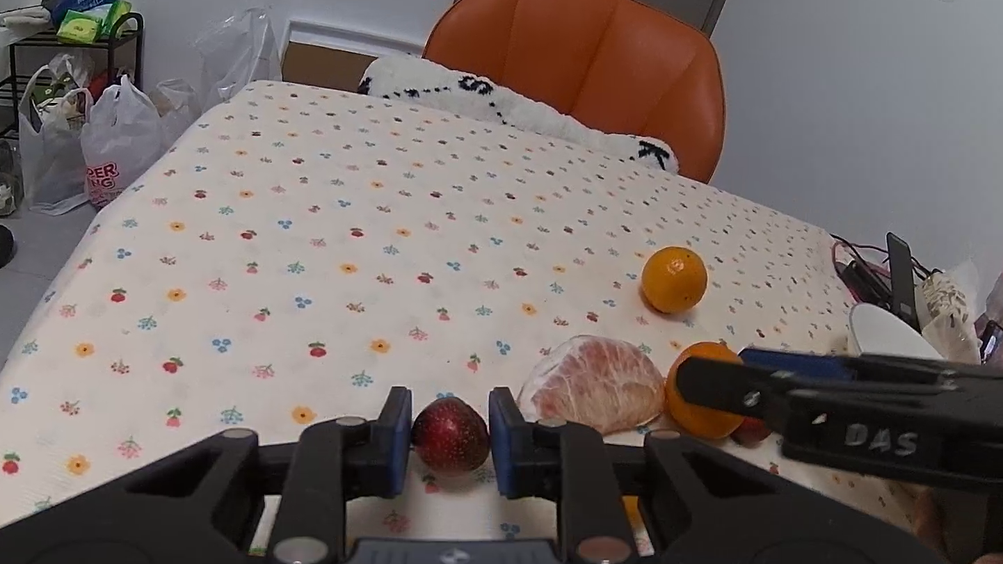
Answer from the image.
Which way should the worktop at (x=318, y=243) slide to get closer to the centre of the photo, left or right?
[1] left
[2] right
Answer: [2] right
If the orange chair at (x=586, y=62) were turned to face the worktop at (x=318, y=243), would it be facing to the left or right in the photo?
[1] right
[2] left
Answer: [2] left
Pushing a blind up over this picture from the bottom, which disappears first: the dark red fruit at (x=451, y=434) or the orange chair at (x=586, y=62)?
[1] the dark red fruit
[2] the orange chair
Answer: [1] the dark red fruit
Discarding the one that sits lower in the picture, which of the orange chair at (x=586, y=62) or the dark red fruit at (x=451, y=434) is kept?
[1] the dark red fruit
[2] the orange chair
Answer: [2] the orange chair
